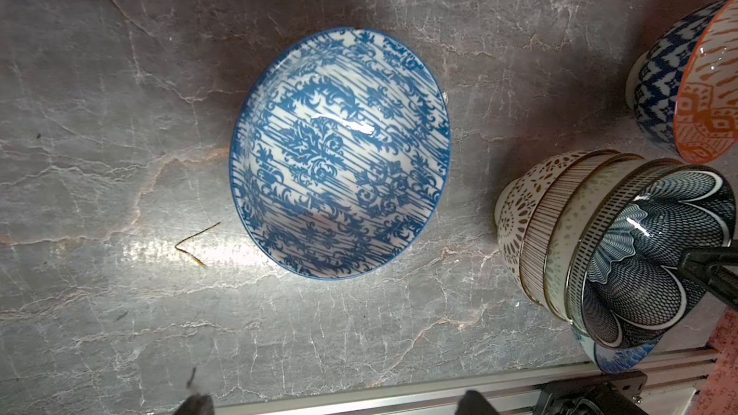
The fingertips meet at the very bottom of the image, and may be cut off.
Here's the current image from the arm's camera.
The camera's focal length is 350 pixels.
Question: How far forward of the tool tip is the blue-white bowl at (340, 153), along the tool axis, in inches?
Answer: 5.9

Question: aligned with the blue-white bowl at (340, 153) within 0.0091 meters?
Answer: no

